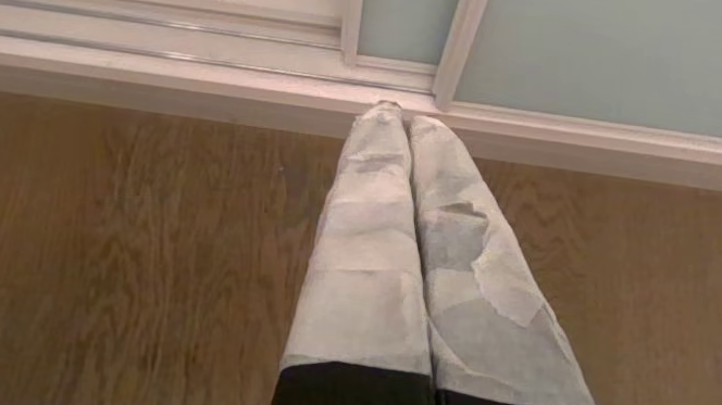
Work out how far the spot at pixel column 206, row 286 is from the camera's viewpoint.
0.706 m
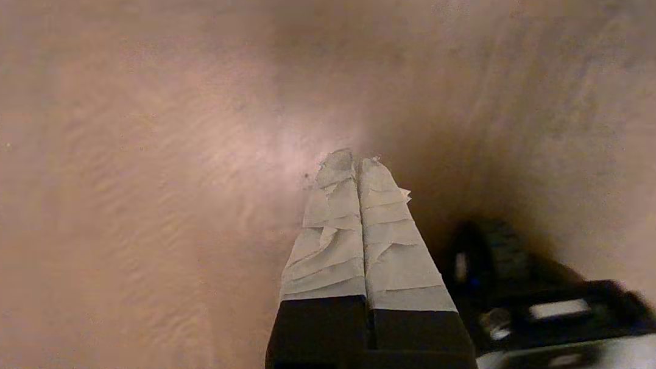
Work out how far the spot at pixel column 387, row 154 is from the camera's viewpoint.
0.563 m
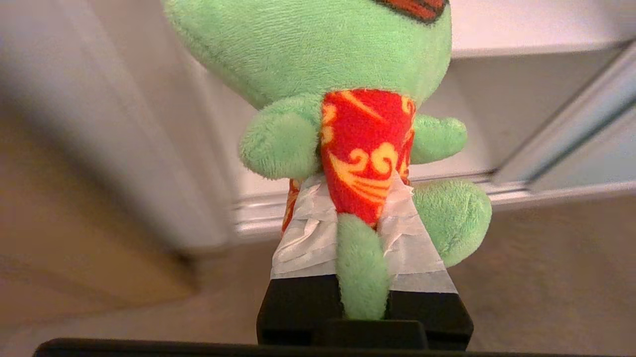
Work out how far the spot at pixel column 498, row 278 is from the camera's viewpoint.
0.879 m
